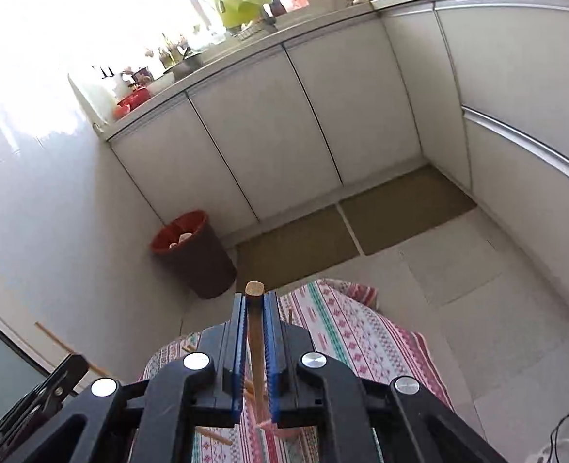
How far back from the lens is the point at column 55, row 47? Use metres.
~0.783 metres
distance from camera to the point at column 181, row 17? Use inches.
~50.2 inches
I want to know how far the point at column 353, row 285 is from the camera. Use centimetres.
~66.9 centimetres
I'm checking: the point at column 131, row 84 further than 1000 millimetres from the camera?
yes
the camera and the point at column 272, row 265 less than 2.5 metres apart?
yes
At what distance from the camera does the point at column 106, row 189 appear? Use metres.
~0.957 metres
